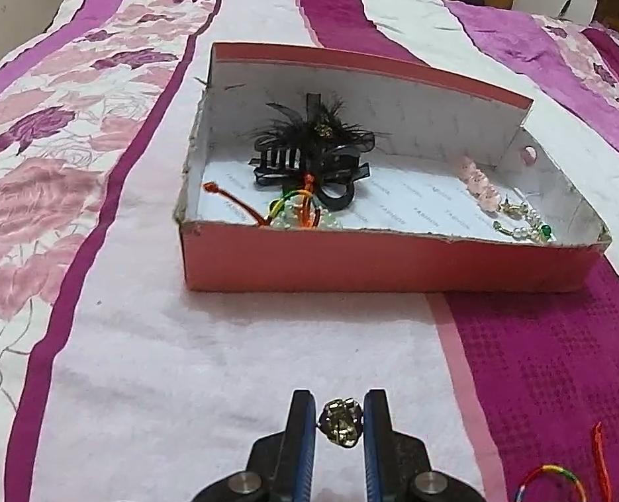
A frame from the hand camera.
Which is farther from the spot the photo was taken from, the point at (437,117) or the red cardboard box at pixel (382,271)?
point at (437,117)
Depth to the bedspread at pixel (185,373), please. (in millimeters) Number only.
171
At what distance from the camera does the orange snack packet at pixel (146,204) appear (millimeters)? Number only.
Not in this picture.
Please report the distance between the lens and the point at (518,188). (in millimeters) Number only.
340
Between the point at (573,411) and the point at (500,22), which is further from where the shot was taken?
point at (500,22)
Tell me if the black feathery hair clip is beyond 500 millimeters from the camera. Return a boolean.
False
